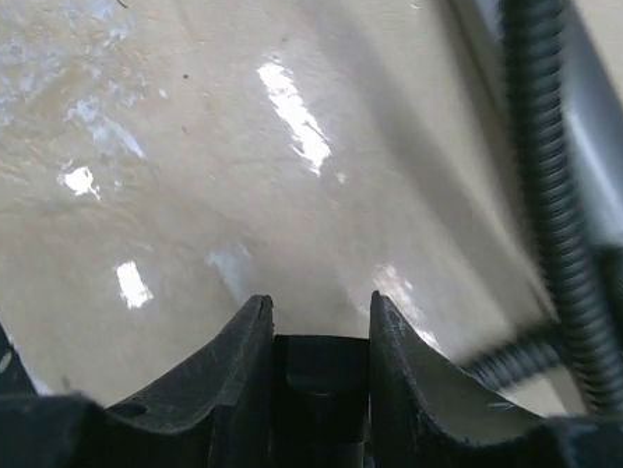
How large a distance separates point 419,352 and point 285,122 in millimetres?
102

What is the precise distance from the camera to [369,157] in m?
0.179

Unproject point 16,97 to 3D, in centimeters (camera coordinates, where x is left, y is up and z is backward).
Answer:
(9.4, 4.4, -17.7)

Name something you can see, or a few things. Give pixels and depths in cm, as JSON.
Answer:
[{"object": "small black fitting", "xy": [319, 387], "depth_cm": 13.2}]

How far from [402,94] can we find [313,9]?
42 mm

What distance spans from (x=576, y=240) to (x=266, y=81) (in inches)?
4.21

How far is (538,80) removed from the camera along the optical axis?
13.0 cm

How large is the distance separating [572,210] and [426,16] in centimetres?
8.5

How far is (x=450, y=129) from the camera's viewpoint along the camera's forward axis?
182 mm

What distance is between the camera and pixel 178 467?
50mm

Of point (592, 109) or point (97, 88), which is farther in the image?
point (97, 88)

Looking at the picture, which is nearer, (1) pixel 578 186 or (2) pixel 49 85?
(1) pixel 578 186

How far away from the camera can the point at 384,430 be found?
90 millimetres

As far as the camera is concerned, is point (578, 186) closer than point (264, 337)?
No

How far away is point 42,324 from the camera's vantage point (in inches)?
6.62

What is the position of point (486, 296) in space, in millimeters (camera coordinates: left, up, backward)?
(-56, -20, -174)

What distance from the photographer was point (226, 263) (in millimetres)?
173

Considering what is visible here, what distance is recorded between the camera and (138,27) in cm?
18.2
